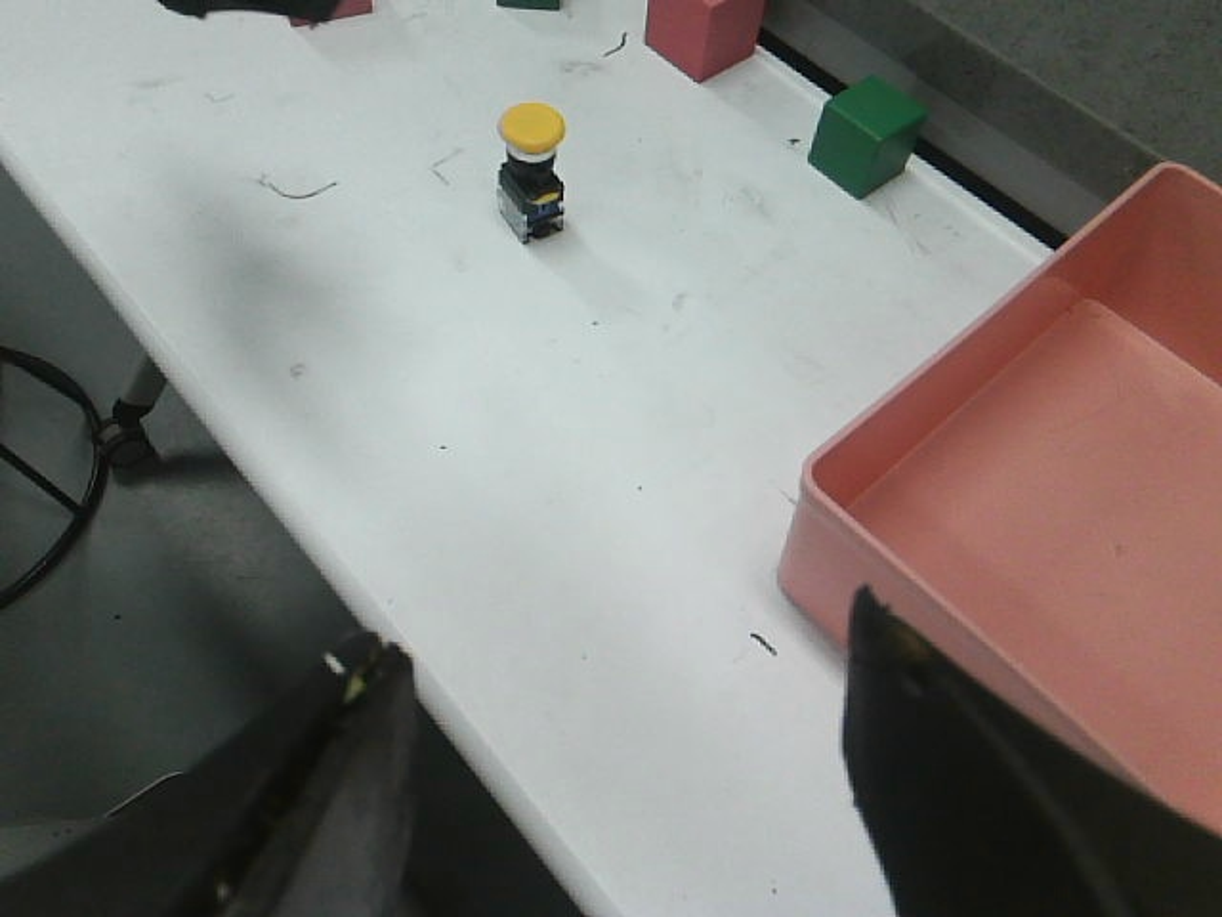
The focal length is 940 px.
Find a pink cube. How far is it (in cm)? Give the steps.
Position in the image: (701, 37)
Edge pixels: (646, 41), (755, 41)
Size in pixels = 755 - 646 = 109 px
Physical size ~ 7.9 cm
Depth = focal length * physical size / size in pixels = 940 * 7.9 / 109 = 68.1 cm
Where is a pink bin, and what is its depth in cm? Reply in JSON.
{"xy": [1024, 497], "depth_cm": 49.8}
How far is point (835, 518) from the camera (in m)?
0.380
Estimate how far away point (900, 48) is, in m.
0.619
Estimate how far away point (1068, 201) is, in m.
0.590
